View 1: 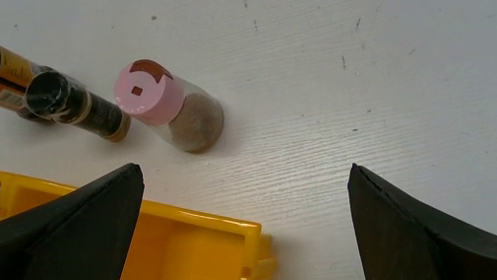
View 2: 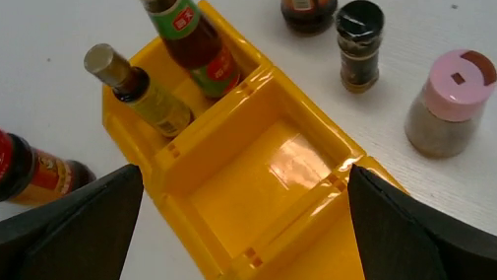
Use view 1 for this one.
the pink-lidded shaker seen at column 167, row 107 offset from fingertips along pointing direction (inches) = 5.0
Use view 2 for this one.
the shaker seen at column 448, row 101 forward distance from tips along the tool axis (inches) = 4.5
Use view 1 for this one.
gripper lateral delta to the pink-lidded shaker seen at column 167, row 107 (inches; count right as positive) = -2.7
